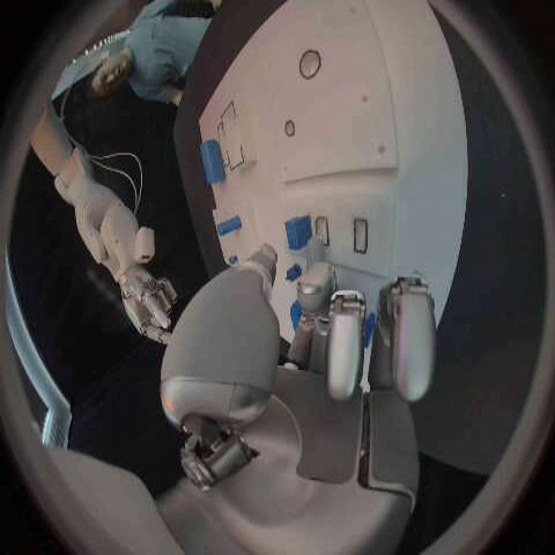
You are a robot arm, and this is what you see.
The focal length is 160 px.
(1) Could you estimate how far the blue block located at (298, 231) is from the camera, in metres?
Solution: 0.138 m
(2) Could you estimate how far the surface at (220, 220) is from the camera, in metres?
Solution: 0.292 m
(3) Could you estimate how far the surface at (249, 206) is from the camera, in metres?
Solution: 0.216 m
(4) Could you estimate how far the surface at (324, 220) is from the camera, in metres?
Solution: 0.135 m
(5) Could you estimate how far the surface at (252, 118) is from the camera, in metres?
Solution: 0.149 m
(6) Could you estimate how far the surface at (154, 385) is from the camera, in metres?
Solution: 0.652 m
